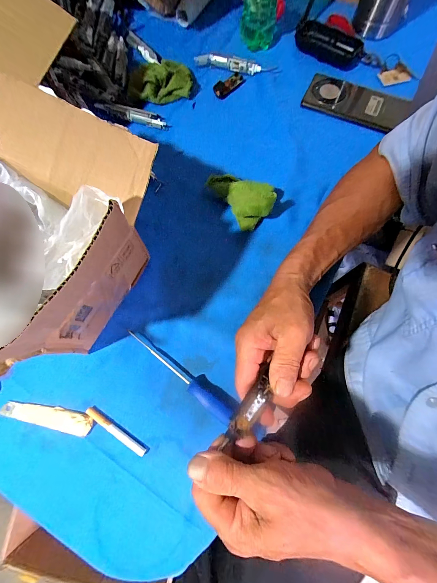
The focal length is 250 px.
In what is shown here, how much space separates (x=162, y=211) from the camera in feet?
1.23

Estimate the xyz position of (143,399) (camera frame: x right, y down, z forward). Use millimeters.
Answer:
(-92, 132, 306)

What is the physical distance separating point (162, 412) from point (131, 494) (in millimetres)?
87

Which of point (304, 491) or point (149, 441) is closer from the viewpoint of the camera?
point (304, 491)

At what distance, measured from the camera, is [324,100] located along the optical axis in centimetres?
41.4

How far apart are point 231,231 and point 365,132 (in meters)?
0.28

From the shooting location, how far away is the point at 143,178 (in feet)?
0.80

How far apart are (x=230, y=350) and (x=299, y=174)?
29.3 centimetres

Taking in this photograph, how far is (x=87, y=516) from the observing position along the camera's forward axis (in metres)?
0.27

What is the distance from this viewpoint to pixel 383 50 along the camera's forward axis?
1.569 feet

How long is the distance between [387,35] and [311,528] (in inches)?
28.76

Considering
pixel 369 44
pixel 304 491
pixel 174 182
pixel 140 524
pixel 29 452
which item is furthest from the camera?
pixel 369 44

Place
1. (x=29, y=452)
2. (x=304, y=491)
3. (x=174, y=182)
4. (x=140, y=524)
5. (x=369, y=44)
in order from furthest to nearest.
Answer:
(x=369, y=44), (x=174, y=182), (x=29, y=452), (x=140, y=524), (x=304, y=491)

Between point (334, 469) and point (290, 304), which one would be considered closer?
point (290, 304)

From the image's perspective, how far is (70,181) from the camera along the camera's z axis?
25.5cm

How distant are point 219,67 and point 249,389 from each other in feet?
1.75

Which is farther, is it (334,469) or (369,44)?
(369,44)

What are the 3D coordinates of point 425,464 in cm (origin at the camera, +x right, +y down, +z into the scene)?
(22.6, 18.9, 27.3)

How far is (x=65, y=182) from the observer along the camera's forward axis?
0.26 m

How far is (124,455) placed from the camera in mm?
287

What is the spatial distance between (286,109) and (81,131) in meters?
0.34

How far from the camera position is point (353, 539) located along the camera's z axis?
0.17 m

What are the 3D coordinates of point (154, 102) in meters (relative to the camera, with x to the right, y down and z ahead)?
(-0.110, -0.325, 0.428)
